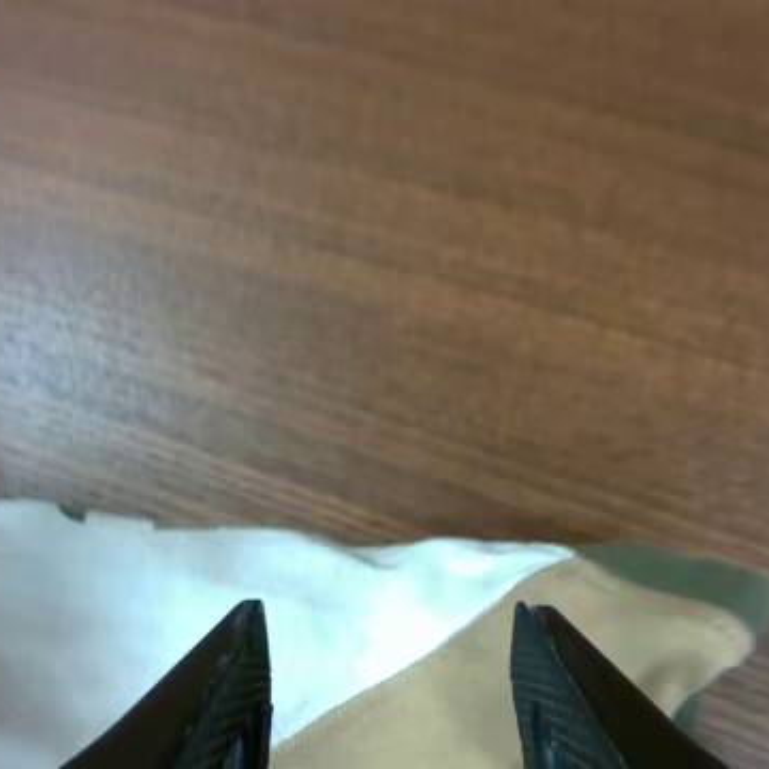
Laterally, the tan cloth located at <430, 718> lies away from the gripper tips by 0.5 centimeters right.
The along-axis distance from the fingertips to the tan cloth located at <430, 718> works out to 4.2 centimeters.
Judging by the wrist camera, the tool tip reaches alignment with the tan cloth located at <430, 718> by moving down.
